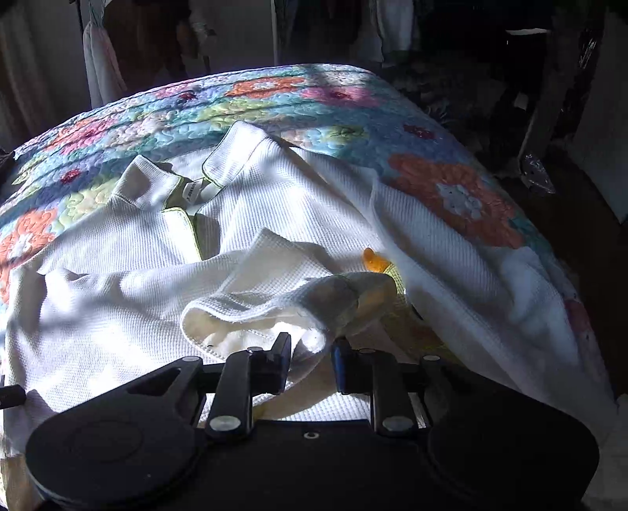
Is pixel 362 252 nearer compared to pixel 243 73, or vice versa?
pixel 362 252

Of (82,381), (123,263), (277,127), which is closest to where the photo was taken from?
(82,381)

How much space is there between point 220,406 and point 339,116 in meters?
0.449

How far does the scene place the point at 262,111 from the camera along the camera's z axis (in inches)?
17.19

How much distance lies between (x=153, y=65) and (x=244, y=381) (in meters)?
1.221

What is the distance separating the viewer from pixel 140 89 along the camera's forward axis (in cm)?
83.3

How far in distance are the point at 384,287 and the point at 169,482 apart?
0.143 m

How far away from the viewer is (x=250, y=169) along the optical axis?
28.8 cm

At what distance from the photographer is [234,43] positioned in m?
0.851

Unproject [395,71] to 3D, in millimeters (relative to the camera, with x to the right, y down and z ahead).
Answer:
(372, -878, 1012)

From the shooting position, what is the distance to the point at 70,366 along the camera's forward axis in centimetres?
17.2

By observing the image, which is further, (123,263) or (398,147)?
(398,147)

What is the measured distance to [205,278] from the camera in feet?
0.677

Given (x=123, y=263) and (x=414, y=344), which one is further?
(x=123, y=263)

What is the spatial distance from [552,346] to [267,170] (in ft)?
0.995

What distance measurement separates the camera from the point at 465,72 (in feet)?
3.374

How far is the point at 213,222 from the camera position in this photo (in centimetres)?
26.0

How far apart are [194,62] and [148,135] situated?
72.0cm

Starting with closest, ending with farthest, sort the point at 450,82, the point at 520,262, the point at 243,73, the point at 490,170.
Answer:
the point at 520,262 < the point at 243,73 < the point at 450,82 < the point at 490,170

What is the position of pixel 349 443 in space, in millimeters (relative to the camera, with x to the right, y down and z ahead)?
(8, 35, 53)

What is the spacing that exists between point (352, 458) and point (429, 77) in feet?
4.862

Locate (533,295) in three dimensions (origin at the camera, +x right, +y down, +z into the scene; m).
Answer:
(0.175, 0.017, 0.180)

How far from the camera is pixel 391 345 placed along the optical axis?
17.9cm
